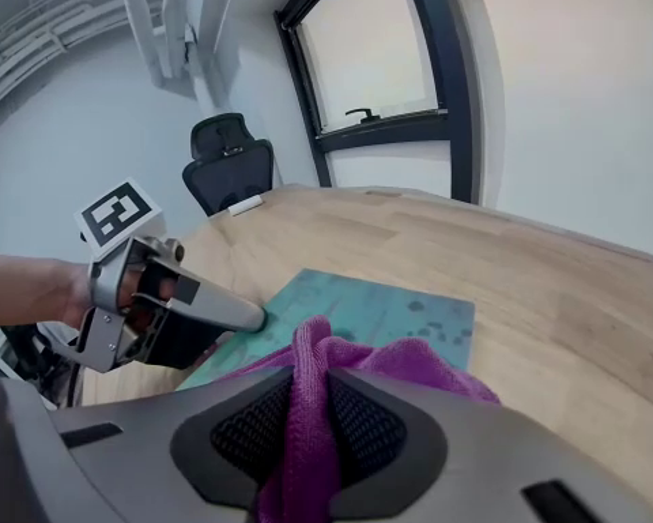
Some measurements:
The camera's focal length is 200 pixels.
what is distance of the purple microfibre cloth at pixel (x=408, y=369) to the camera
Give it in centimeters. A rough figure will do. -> 11 centimeters
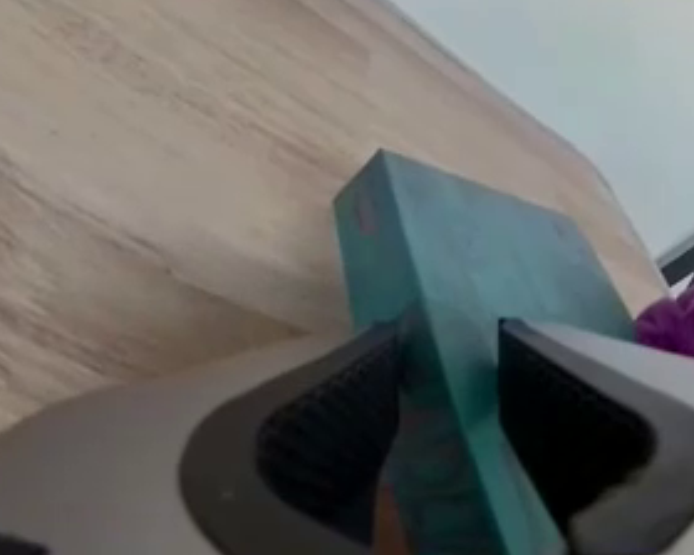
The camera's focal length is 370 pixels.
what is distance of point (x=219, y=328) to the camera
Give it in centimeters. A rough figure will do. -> 11 centimeters
